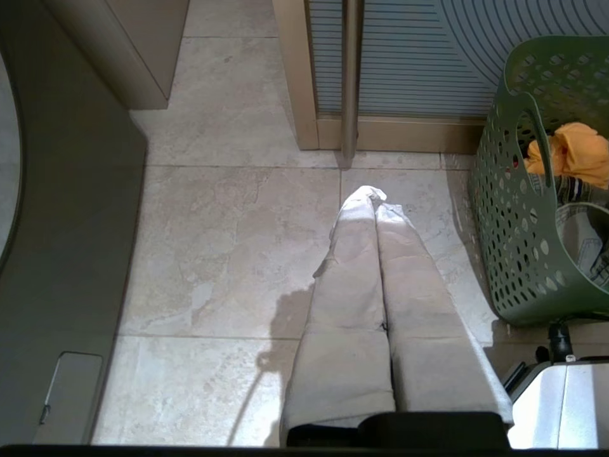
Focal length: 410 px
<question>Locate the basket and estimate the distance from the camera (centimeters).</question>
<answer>(519,254), 55 centimetres</answer>
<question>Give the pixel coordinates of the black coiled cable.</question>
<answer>not in view</answer>
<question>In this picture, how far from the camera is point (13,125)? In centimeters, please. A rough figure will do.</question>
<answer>50 centimetres</answer>
